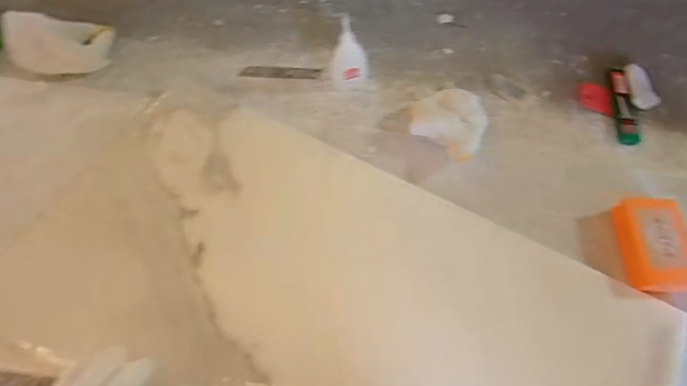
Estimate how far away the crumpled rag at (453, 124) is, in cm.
54.0
